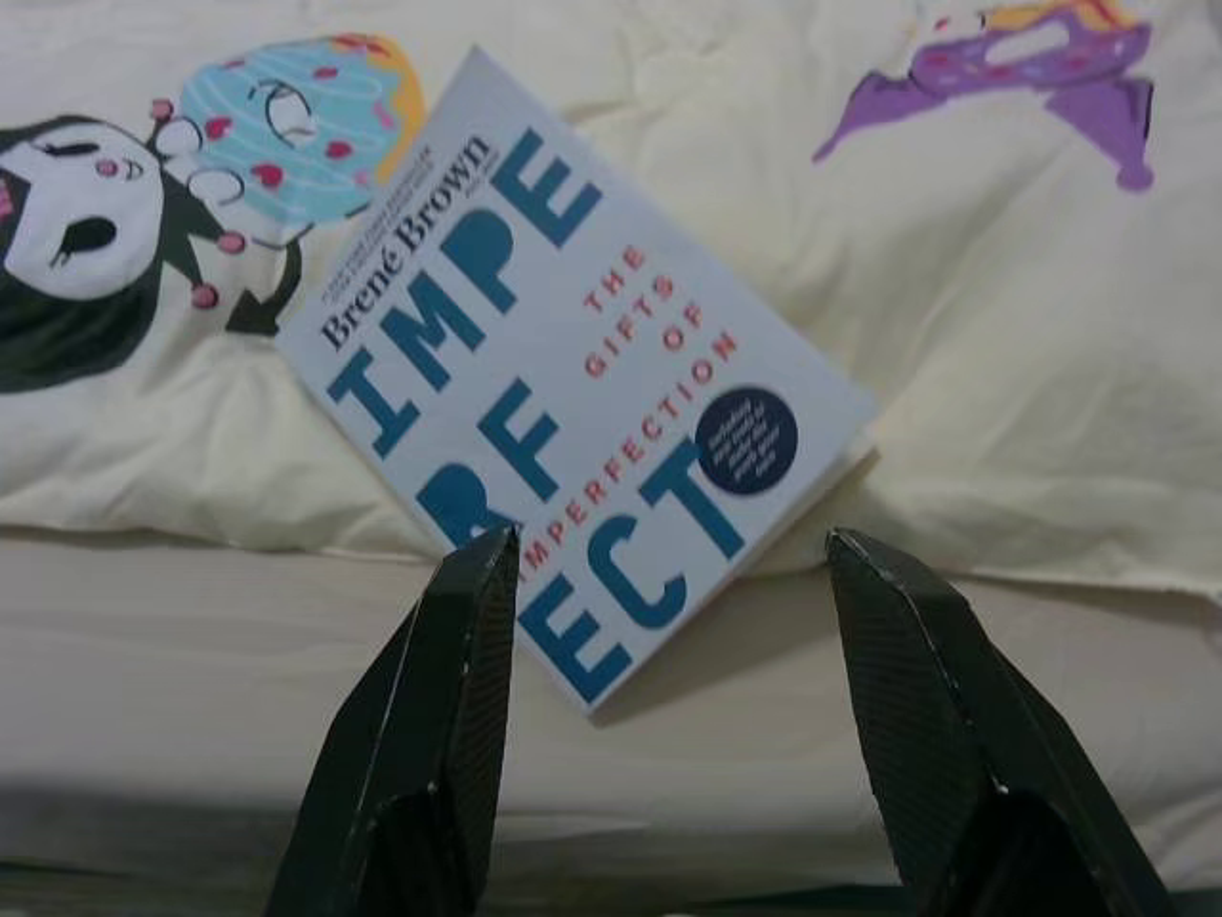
The book at (x=537, y=358) is approximately 13.7 cm in width.
